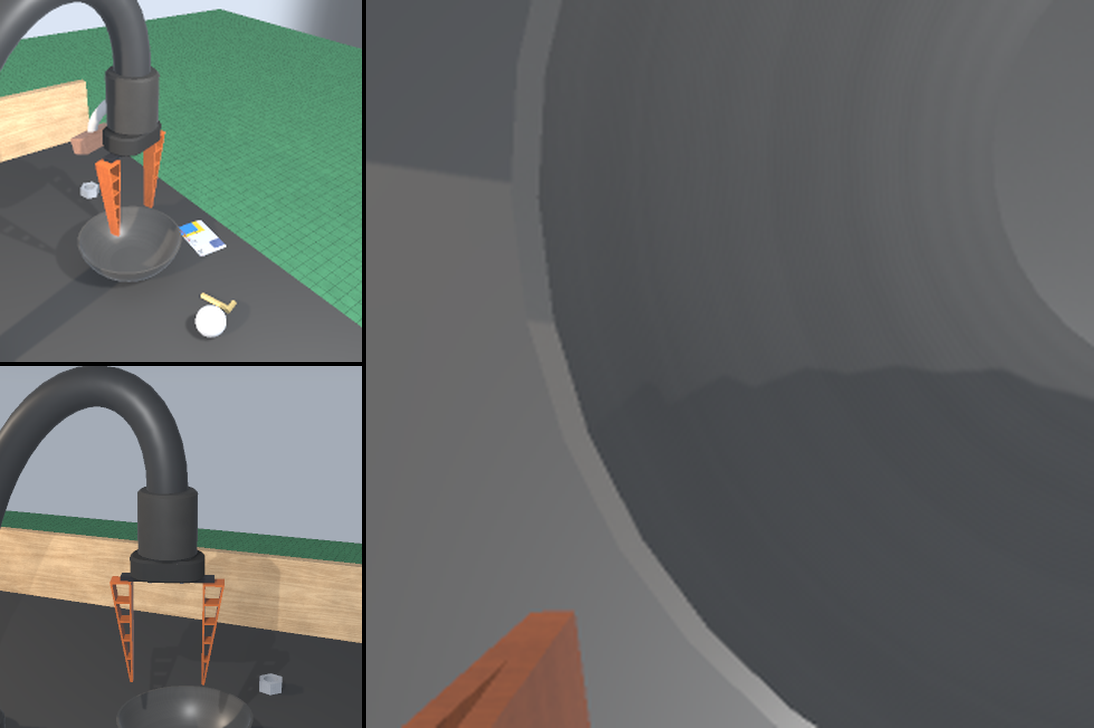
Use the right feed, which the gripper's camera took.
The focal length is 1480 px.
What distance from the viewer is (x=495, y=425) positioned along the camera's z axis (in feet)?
0.80

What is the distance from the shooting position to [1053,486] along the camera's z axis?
211 millimetres

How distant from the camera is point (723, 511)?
7.52 inches

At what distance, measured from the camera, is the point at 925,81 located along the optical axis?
203mm

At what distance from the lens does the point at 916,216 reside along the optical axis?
209mm

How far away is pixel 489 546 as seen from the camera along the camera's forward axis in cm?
25.0

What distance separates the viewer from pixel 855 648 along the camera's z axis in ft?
0.63
